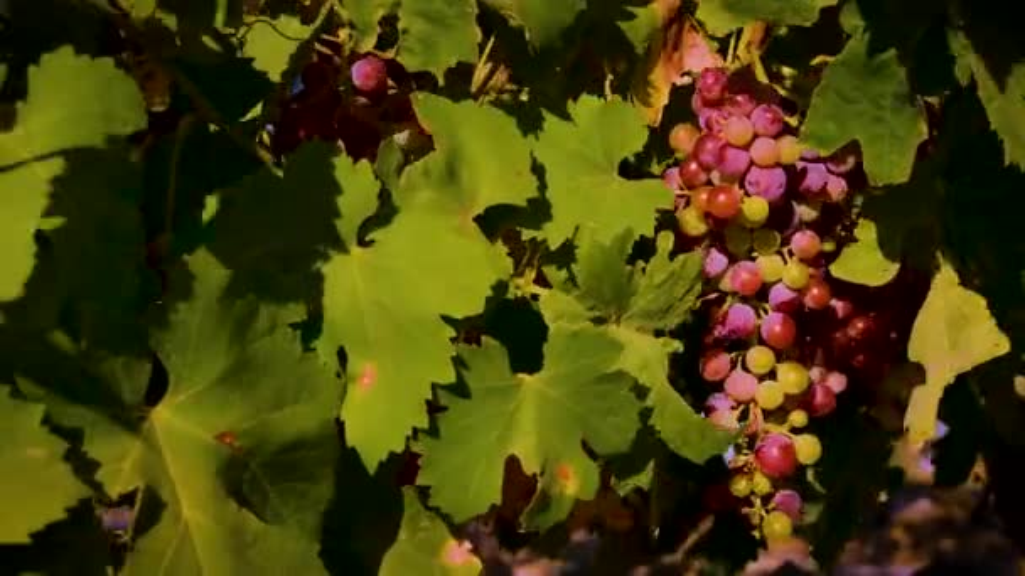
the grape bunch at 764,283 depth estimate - 47.0 in
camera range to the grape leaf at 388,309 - 42.9 in
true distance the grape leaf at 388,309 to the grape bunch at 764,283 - 7.9 in
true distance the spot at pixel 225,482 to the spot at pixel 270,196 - 5.0 in
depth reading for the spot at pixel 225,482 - 41.3 in
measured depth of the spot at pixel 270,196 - 42.7 in
